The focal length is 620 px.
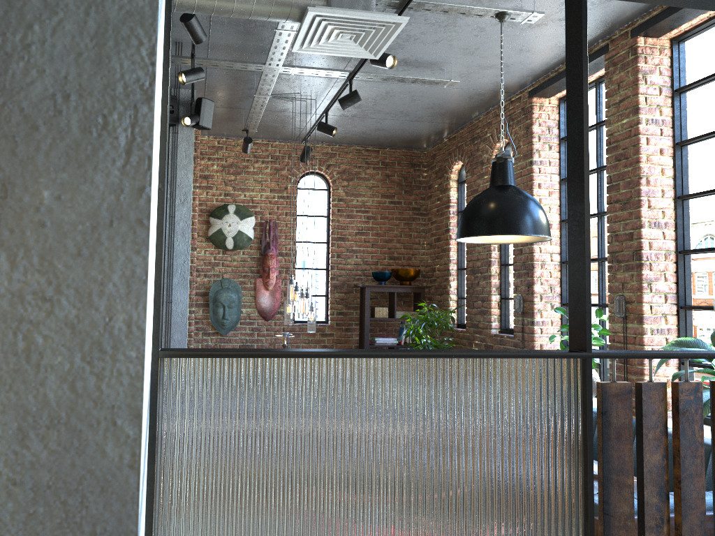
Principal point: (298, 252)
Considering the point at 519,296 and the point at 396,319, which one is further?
the point at 396,319

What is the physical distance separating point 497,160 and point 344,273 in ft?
12.3

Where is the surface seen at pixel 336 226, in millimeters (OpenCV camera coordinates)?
(429, -297, 7129)

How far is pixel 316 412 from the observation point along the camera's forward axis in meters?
0.97

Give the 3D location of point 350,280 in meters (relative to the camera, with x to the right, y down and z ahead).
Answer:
(0.60, 0.33, 7.11)

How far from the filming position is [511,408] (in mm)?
1028

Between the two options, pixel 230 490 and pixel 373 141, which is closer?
pixel 230 490

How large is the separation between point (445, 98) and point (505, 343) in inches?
88.2

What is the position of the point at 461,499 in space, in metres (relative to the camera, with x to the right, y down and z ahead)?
(0.27, 0.40, 1.00)

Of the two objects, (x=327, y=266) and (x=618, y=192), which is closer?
(x=618, y=192)

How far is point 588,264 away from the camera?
41.6 inches

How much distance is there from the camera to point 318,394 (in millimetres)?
974

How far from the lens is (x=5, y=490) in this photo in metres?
0.76

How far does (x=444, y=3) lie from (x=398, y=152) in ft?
12.7

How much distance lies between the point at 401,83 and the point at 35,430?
4844 millimetres

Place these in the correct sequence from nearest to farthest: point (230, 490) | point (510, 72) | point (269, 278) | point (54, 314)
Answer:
point (54, 314) < point (230, 490) < point (510, 72) < point (269, 278)

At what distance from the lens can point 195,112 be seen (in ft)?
17.5

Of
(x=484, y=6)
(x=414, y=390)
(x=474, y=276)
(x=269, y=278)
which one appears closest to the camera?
(x=414, y=390)

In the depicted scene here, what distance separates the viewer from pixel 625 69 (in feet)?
13.1

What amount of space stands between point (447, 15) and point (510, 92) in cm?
169

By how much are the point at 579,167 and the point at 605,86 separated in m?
3.61

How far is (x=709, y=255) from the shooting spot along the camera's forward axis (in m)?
3.65

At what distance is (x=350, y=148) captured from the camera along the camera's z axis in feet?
23.7
